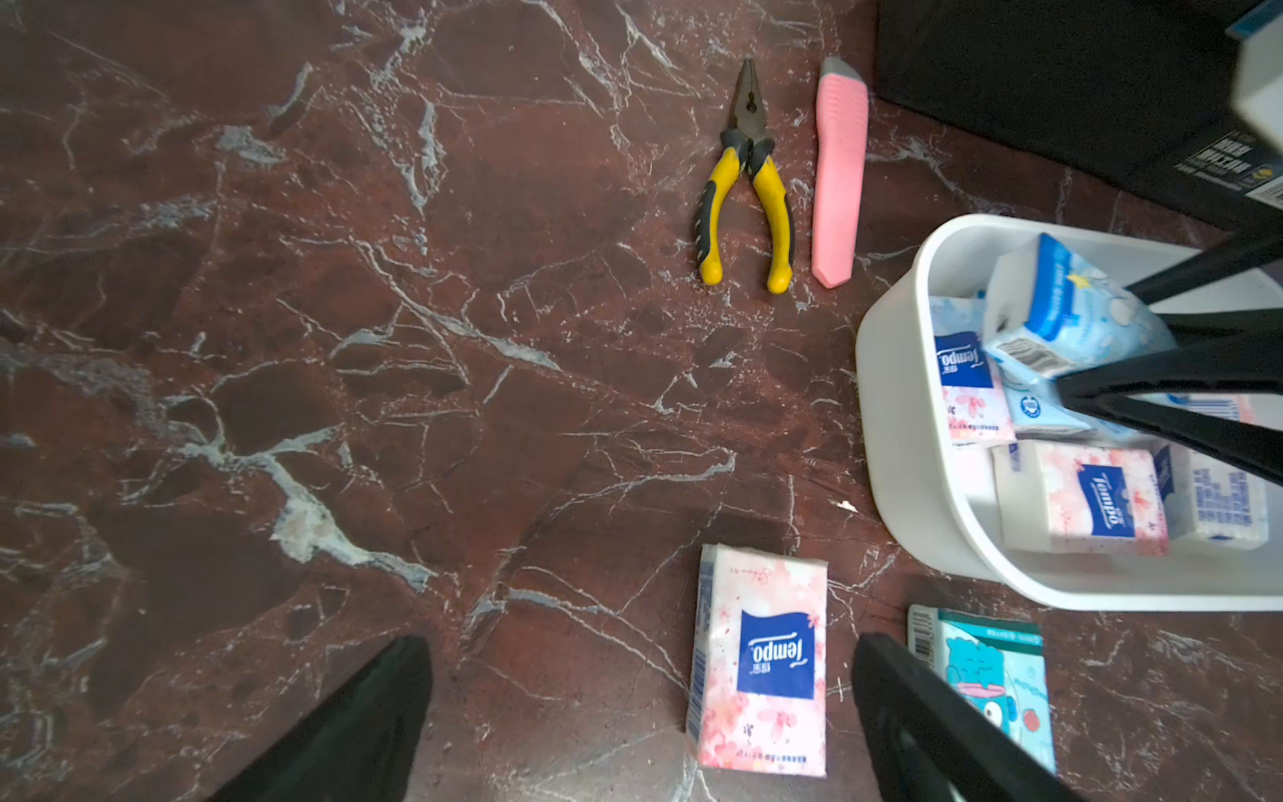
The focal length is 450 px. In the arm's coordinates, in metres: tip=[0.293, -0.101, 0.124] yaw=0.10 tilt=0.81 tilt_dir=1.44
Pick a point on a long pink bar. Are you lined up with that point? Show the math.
Long pink bar: pixel (841, 174)
Where the gripper would land if lowered vertically: (582, 603)
Offset right in the picture: about 0.149 m
Offset up in the picture: about 0.228 m
Picture right, in the arm's axes = (cos(yaw), sin(yaw)) = (cos(0.10), sin(0.10)) = (0.995, 0.100)
Picture up, in the arm's axes = (-sin(yaw), cos(yaw)) = (-0.100, 0.995)
Move = offset right * picture right + offset up * picture up = 0.149 * (0.995, 0.100) + 0.228 * (-0.100, 0.995) = (0.125, 0.242) m
New position = tip + move = (0.293, -0.101) + (0.125, 0.242) = (0.418, 0.141) m
Length of the move = sqrt(0.125^2 + 0.242^2) = 0.272 m
Lined up (within 0.02 m)? 0.272 >= 0.02, so no
